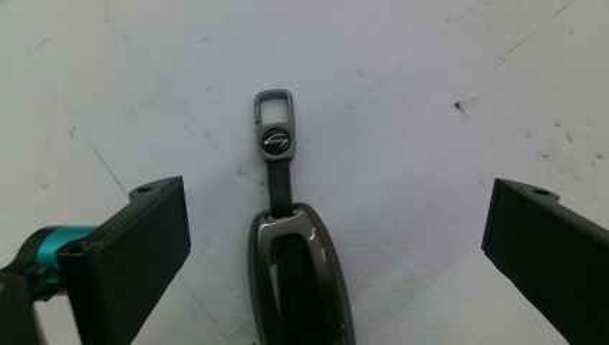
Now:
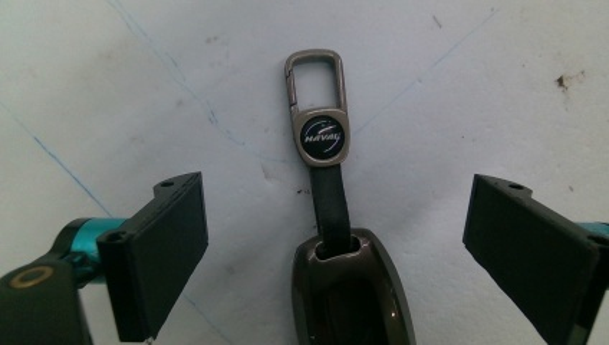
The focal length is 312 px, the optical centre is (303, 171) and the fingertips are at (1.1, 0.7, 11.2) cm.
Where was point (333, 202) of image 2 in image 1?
[281, 184]
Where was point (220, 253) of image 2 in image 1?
[200, 229]
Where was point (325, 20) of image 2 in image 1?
[283, 74]
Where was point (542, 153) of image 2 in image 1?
[452, 155]
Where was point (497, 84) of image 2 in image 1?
[408, 108]
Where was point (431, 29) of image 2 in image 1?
[356, 76]
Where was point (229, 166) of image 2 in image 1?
[213, 166]
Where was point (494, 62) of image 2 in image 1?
[404, 94]
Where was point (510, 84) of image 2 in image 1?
[418, 108]
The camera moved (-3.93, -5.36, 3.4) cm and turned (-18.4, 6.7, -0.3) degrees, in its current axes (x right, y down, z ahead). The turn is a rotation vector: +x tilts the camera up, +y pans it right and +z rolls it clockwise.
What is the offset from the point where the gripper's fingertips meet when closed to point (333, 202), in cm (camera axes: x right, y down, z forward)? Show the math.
Same point in image 1: (281, 184)
Lens distortion: small
Without the rotation = (281, 184) rotated by (18.4, -6.7, 0.3) degrees = (242, 80)
Shift in y = 80 - 202 = -122 px
Pixels from centre = 80 - 171 = -91 px
Depth = (focal length * move down - pixels from centre * move ahead) / shift = (312 * (-5.36) - (-91) * 3.4) / (-122) = (-1672.32 - (-309.4)) / (-122) = -1362.92 / (-122) = 11.2 cm
Right of the camera = (x - centre x) * depth / focal length = (333 - 303) * 11.2 / 312 = 1.1 cm
Down from the camera = (y - centre y) * depth / focal length = (202 - 171) * 11.2 / 312 = 1.1 cm
From the fingertips = (right, down, depth) - fingertips = (1.1, 1.1, 11.2) - (1.1, 0.7, 11.2) = (0.0, 0.4, 0.0) cm
Between the fingers? yes
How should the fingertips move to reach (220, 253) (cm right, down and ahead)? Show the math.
Same point in image 1: (200, 229)
Lens distortion: small
Without the rotation = (200, 229) rotated by (18.4, -6.7, 0.3) degrees = (158, 127)
Shift in y = 127 - 253 = -126 px
Pixels from centre = 127 - 171 = -44 px
Depth = (focal length * move down - pixels from centre * move ahead) / shift = (312 * (-5.36) - (-44) * 3.4) / (-126) = (-1672.32 - (-149.6)) / (-126) = -1522.72 / (-126) = 12.1 cm
Right of the camera = (x - centre x) * depth / focal length = (220 - 303) * 12.1 / 312 = -3.2 cm
Down from the camera = (y - centre y) * depth / focal length = (253 - 171) * 12.1 / 312 = 3.2 cm
From the fingertips = (right, down, depth) - fingertips = (-3.2, 3.2, 12.1) - (1.1, 0.7, 11.2) = (-4.3, 2.5, 0.9) cm
Between the fingers? no
